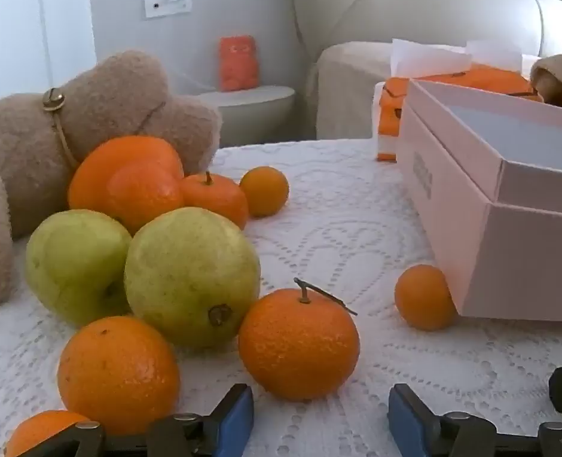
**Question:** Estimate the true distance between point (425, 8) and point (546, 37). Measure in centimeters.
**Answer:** 54.6 centimetres

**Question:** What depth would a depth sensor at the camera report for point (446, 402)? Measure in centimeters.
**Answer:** 15.4 centimetres

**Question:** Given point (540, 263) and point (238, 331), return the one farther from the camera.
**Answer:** point (238, 331)

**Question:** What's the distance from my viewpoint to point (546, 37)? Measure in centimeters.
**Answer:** 143.0 centimetres

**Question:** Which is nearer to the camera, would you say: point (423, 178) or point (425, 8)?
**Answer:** point (423, 178)

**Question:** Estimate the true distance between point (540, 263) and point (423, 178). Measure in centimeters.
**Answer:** 10.7 centimetres

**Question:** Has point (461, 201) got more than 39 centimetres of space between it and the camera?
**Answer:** nope

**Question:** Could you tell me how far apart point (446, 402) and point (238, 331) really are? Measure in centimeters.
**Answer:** 8.8 centimetres

